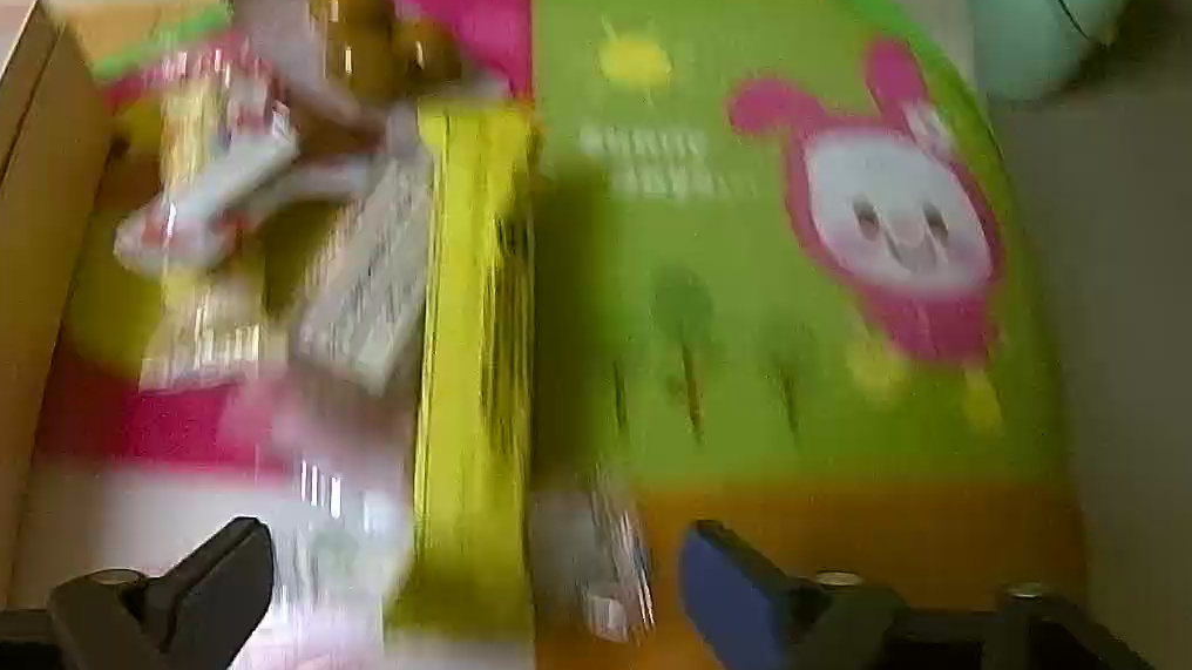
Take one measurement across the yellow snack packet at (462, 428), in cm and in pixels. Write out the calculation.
True size ≈ 13.3 cm
Edges: (461, 634), (464, 103)
Size in pixels = √((464 - 461)² + (634 - 103)²) = 531 px
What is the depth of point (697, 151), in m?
0.273
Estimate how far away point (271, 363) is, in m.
0.224
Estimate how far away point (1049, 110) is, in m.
0.988
